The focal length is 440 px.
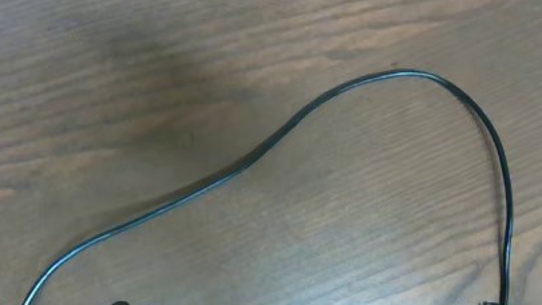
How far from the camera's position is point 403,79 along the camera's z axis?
1.106ft

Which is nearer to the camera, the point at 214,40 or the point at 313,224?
the point at 313,224

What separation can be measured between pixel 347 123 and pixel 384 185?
54 millimetres

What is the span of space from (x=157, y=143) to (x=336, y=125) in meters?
0.13

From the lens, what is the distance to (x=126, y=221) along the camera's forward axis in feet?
1.00

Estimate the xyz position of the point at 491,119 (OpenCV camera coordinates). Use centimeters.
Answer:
(17.4, -2.6, 33.0)

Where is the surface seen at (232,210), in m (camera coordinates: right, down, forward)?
(-0.027, 0.041, 0.308)

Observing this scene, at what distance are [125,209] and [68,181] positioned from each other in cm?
4.4

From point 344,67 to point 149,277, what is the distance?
0.686 feet

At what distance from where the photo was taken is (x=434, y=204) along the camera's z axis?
311 millimetres

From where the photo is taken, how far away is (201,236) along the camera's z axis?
0.30 m

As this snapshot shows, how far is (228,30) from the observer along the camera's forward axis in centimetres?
34.5

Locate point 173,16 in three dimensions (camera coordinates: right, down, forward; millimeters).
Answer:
(-74, -104, 347)

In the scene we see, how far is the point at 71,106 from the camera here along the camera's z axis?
1.071 ft

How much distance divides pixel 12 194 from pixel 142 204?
3.42 inches

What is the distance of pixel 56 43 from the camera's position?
1.113ft

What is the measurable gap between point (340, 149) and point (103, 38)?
196 mm

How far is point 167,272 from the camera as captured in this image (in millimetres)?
297

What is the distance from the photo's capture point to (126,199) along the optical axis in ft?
1.01

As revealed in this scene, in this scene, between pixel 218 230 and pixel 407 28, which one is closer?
pixel 218 230

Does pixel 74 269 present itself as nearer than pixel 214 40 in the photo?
Yes
